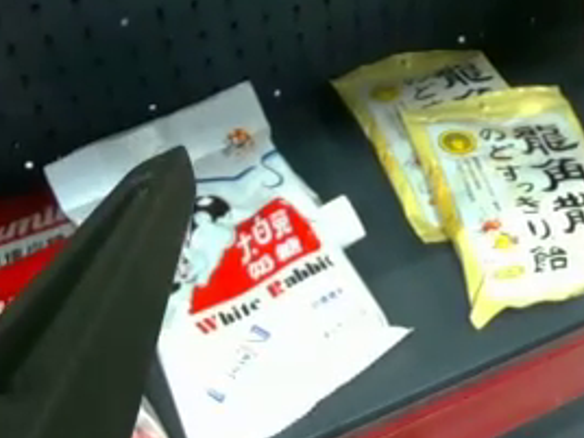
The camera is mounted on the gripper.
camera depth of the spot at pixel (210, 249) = 17.5in
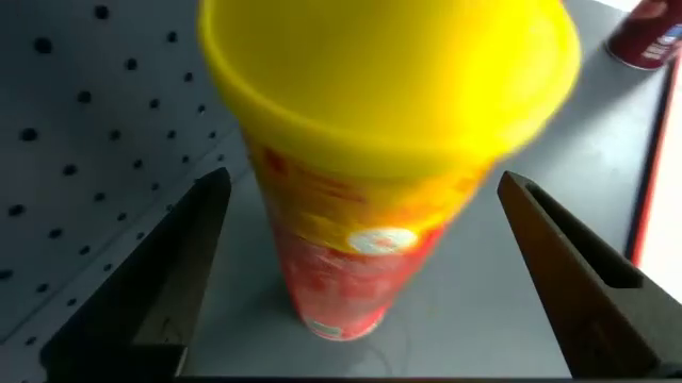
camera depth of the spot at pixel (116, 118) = 7.1in
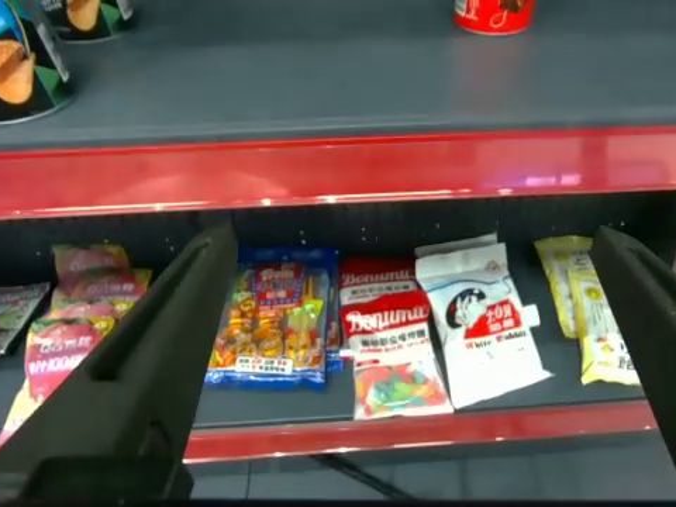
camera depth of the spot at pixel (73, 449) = 2.6in
